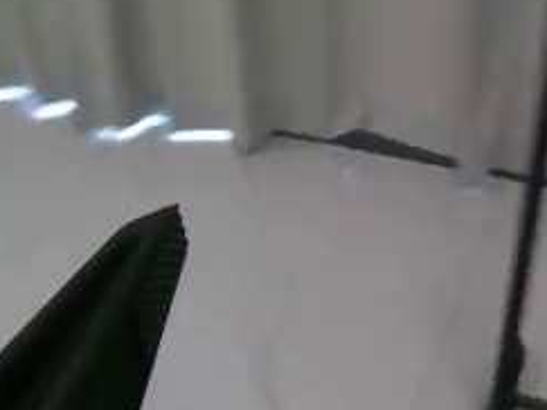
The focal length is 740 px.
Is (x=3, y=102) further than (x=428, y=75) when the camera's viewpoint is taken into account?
Yes

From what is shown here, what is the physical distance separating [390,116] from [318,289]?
0.57 m

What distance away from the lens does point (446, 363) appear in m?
1.11

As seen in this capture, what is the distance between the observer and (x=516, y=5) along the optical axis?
142.5 cm

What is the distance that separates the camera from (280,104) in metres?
1.78

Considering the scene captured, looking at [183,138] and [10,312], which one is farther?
[183,138]

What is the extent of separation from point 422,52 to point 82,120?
81.2cm

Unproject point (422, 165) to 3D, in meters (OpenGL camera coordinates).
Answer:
(0.341, 0.089, -1.642)

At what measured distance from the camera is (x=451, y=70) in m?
1.53

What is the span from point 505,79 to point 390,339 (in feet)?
2.19

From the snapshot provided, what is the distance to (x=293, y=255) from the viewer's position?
53.98 inches

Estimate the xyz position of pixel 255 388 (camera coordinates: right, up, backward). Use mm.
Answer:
(-22, -271, -1089)

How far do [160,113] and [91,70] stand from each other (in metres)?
0.18

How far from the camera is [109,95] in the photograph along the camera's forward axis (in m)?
1.76

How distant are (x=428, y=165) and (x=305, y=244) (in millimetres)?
413

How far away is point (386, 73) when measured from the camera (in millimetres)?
1639

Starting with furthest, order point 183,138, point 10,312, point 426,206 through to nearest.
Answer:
point 183,138, point 426,206, point 10,312

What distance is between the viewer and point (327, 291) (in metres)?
1.28

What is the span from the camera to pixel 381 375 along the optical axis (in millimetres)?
1097

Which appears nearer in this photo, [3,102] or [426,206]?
[426,206]

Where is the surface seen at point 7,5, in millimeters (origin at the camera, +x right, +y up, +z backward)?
(-587, 450, -1824)

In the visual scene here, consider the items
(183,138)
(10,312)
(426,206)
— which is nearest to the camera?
(10,312)

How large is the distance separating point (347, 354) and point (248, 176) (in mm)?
582
